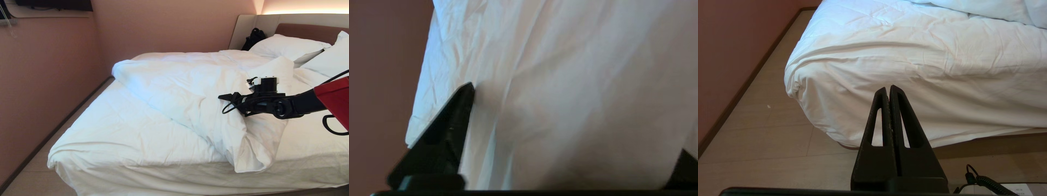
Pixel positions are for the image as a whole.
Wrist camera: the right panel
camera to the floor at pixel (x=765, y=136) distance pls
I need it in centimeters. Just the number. 98.3
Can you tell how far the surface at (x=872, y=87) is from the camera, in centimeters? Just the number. 44.3
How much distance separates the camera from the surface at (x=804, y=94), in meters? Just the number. 0.467
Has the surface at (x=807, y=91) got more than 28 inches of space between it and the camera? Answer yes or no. no
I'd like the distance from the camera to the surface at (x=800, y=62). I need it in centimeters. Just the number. 44.9
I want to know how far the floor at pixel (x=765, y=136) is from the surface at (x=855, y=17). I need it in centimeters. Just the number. 82.3
